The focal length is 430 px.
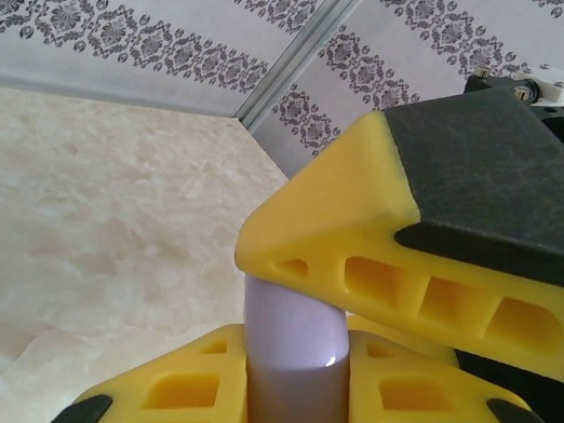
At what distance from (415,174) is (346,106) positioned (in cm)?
69.3

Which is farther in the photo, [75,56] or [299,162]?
[299,162]

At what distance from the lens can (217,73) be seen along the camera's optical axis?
0.677 meters

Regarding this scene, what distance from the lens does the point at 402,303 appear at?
71 millimetres

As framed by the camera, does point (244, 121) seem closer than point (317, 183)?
No

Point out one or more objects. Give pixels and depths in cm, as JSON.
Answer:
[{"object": "purple charging case", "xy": [294, 313], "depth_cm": 7.7}]

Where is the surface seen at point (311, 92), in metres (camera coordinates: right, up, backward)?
(0.054, 0.216, -0.761)

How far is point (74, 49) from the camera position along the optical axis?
47.5 centimetres

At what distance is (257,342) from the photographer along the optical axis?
0.251 ft

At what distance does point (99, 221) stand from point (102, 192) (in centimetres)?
3.9

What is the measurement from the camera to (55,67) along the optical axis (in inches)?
18.83

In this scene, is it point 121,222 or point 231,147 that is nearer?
point 121,222

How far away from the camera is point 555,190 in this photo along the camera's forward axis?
6.3 centimetres

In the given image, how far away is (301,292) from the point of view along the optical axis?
79 mm

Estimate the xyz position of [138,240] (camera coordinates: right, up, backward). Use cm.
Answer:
(-13.0, -2.6, -39.1)

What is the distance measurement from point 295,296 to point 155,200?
393 mm

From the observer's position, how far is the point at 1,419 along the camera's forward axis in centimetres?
23.3
